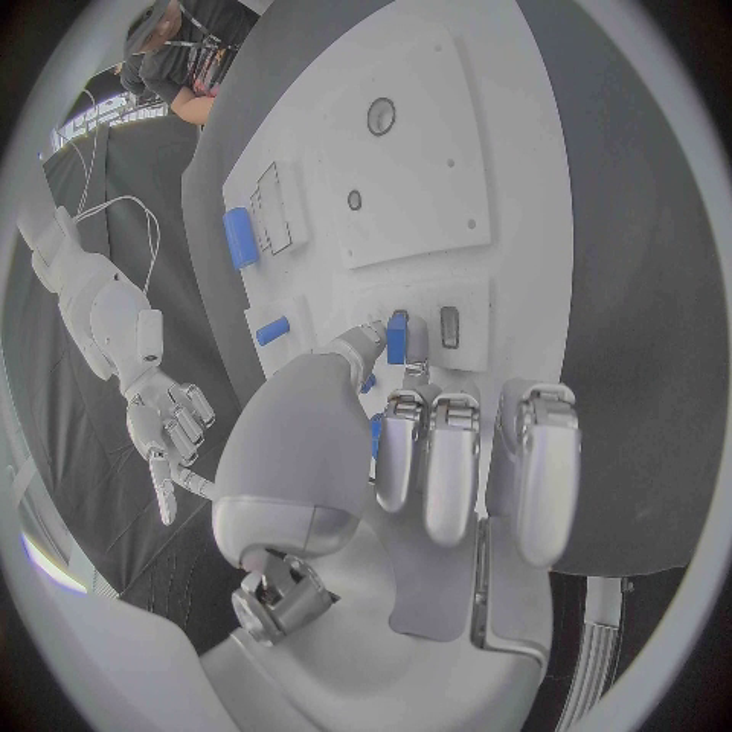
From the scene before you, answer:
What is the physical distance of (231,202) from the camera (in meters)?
0.23

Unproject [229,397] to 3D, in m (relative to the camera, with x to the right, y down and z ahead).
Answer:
(-0.795, 0.138, 1.006)

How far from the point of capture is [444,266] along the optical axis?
0.416 ft

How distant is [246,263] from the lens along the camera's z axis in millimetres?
222

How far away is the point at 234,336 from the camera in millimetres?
397

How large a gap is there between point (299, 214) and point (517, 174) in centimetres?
17.6

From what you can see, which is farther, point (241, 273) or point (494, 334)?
point (241, 273)

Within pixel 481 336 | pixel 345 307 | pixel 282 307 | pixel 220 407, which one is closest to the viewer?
pixel 481 336

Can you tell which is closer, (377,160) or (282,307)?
(377,160)

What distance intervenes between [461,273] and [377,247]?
0.06 meters

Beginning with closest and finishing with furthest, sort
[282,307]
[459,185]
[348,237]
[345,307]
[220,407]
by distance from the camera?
[459,185] → [348,237] → [345,307] → [282,307] → [220,407]

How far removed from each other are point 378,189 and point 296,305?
128 millimetres

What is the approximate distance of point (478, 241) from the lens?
10.3cm

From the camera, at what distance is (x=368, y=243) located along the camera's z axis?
142 mm

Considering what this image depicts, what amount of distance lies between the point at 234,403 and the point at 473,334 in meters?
1.26

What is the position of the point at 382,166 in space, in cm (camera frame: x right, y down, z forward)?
(0.8, -10.7, 11.3)

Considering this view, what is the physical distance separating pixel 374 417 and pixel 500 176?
0.670 feet

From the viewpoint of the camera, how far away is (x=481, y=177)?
8.6 centimetres

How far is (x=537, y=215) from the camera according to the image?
82 mm

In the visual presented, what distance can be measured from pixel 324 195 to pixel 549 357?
201mm

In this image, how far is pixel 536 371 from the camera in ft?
0.38

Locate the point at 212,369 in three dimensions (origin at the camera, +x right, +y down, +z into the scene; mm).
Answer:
(-825, 13, 900)

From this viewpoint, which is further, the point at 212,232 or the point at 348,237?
the point at 212,232
